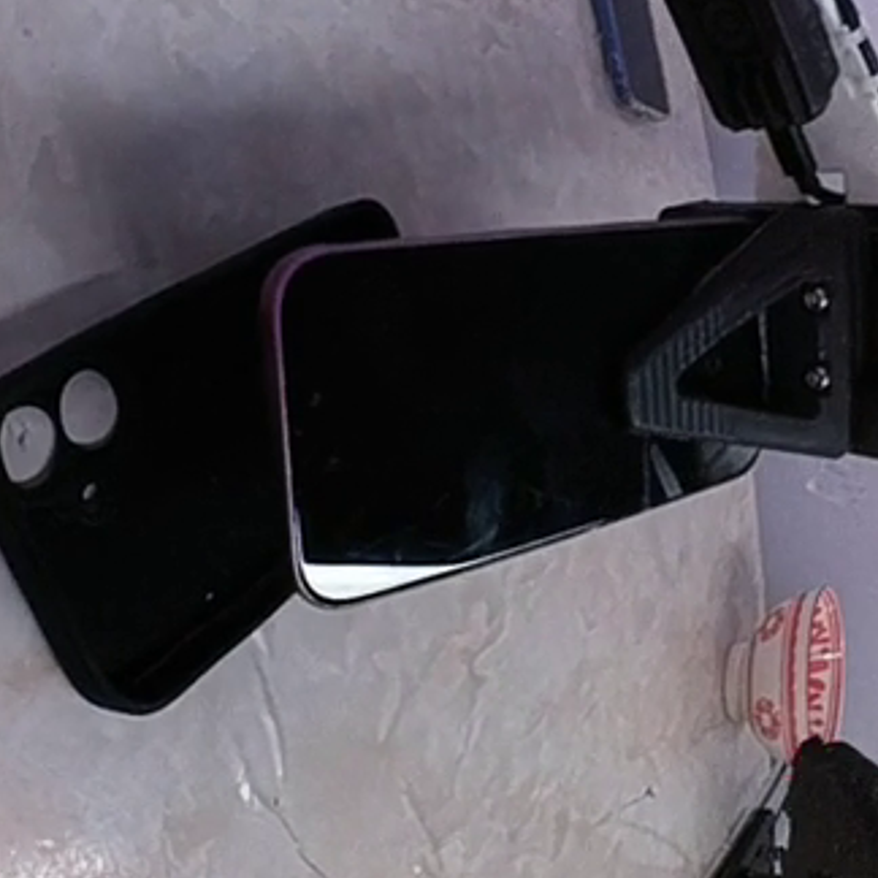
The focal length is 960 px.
Question: Looking at the image, is the black phone case located at (147, 546) situated on the gripper's left or right?
a: left
b: right
Answer: a

Question: How much more forward travel do the fingers need to be level with the black phone case located at (147, 546)?
a: 0.152 meters
b: 0.100 meters
Answer: b

